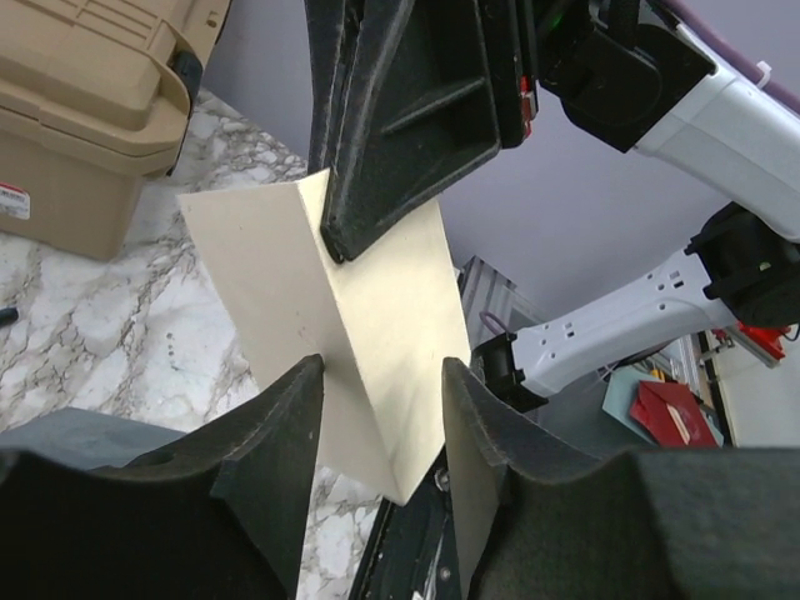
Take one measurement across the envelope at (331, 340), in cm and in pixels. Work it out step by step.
True size ≈ 8.3 cm
Opposite edges: (249, 359), (461, 311)
Apparent size = √((461 - 249)² + (359 - 311)²) = 217 px
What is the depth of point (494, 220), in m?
0.785
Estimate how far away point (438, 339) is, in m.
0.184
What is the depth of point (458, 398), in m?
0.111
